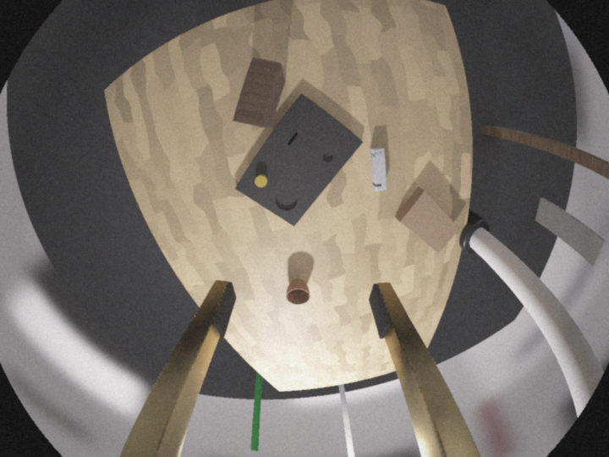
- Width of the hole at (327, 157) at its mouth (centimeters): 1.5
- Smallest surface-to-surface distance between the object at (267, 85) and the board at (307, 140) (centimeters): 0.6
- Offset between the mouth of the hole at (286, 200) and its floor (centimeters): 0.4
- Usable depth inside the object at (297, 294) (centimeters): 2.7
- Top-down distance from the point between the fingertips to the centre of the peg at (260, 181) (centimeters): 5.4
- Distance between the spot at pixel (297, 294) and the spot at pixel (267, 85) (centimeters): 36.6
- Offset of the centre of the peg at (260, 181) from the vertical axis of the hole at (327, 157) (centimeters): 10.2
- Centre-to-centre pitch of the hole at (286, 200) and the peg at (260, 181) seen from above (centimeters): 4.9
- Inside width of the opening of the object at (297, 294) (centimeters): 4.3
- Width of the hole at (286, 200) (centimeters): 3.3
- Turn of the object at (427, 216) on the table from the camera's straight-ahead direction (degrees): 53
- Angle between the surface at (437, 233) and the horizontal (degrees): 0
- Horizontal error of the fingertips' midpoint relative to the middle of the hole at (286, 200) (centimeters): 5.1
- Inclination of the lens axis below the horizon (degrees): 62
